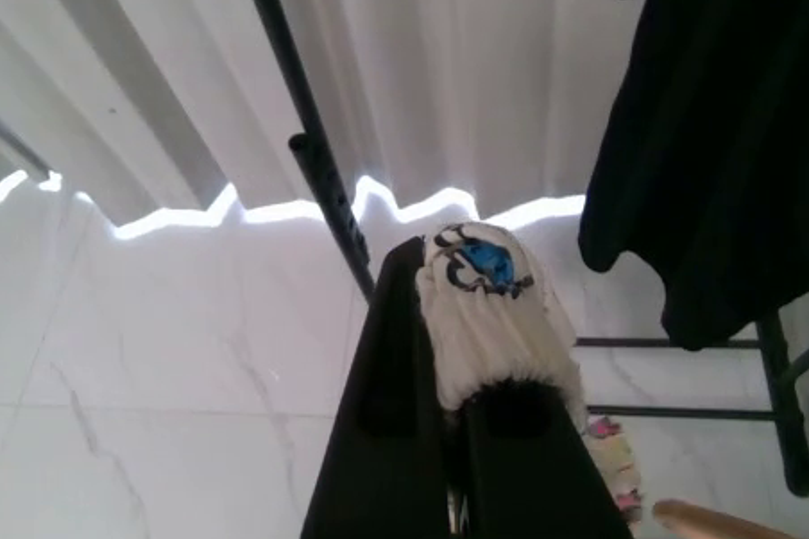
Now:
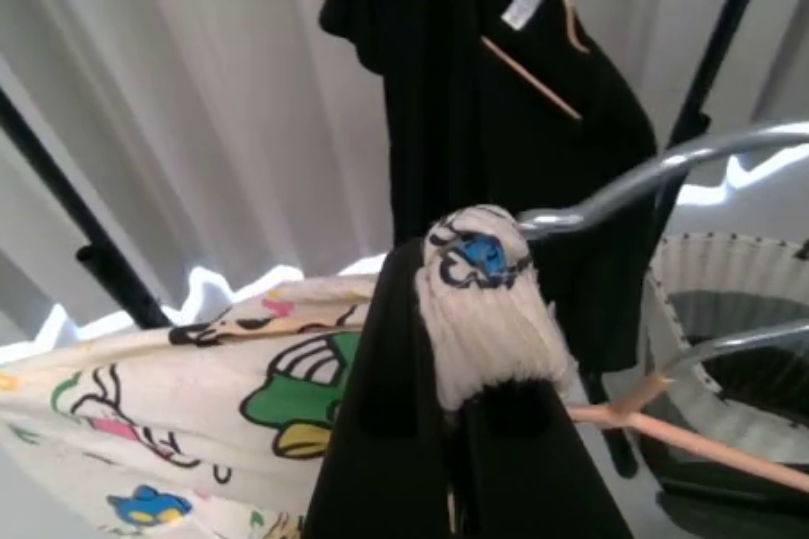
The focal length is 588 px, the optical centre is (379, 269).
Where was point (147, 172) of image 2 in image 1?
[347, 66]
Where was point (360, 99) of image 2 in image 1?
[597, 23]
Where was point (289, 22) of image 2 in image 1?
out of view
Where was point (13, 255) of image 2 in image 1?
[204, 126]
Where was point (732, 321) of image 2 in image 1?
out of view
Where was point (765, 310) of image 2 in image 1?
out of view
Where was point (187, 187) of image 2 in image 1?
[382, 89]
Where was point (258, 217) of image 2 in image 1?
[445, 134]
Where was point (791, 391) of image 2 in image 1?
out of view
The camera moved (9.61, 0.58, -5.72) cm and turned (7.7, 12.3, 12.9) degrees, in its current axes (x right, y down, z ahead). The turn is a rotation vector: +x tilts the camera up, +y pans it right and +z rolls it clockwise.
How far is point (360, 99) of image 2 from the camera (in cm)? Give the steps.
In image 1: (597, 23)
Lens distortion: small
Corrected for the turn = (597, 23) rotated by (-7.7, -12.3, -12.9) degrees = (411, 95)
Parallax in x = 411 - 360 = 51 px
Pixels from centre = 411 - 379 = 32 px
Depth = (focal length * move right - pixels from centre * move ahead) / parallax = (588 * 9.61 - 32 * (-5.72)) / 51 = (5650.68 - (-183.04)) / 51 = 5833.72 / 51 = 114.4 cm
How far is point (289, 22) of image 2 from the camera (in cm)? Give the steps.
In image 1: out of view, so can't triangulate
Depth by eye ≈ 97.9 cm
